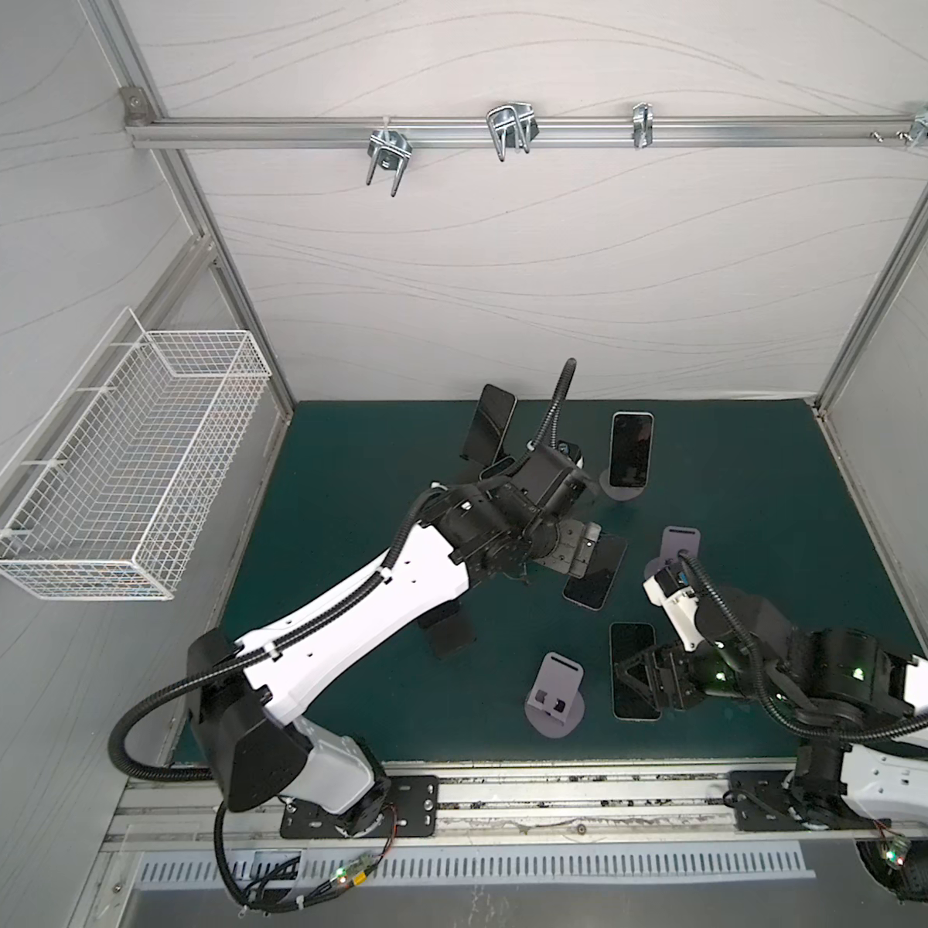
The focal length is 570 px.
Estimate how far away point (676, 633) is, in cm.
62.3
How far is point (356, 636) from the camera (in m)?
0.44
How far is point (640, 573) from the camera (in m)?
0.99
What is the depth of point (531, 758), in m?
0.79
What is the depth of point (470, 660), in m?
0.90
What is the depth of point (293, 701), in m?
0.41
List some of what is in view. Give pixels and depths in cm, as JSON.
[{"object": "slotted cable duct", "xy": [631, 859], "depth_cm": 72.0}, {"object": "purple stand front", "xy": [555, 706], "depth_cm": 78.4}, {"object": "phone on back-right purple stand", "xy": [631, 459], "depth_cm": 103.3}, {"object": "phone on black back stand", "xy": [489, 416], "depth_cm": 138.7}]
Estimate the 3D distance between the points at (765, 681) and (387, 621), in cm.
34.0
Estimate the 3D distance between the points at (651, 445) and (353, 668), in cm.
68.3
